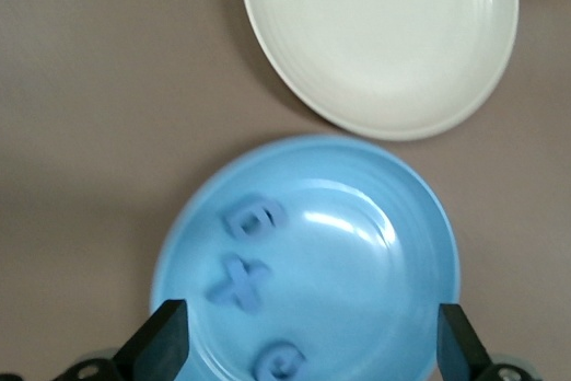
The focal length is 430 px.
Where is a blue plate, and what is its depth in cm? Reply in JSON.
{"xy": [311, 258], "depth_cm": 28.4}
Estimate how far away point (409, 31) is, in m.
0.302
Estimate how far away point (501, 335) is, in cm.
34.7
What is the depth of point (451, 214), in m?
0.324
